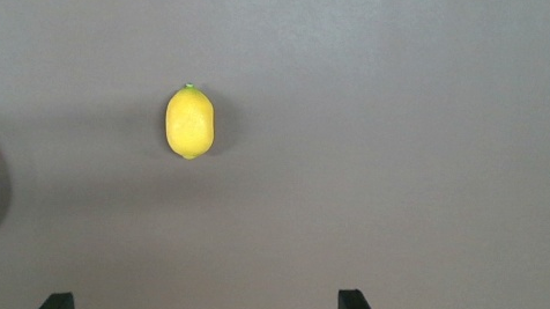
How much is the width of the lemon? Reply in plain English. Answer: About 5.6 cm across.
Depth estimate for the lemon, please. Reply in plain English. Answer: 53.8 cm from the camera.
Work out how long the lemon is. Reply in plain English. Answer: It measures roughly 9.4 cm.
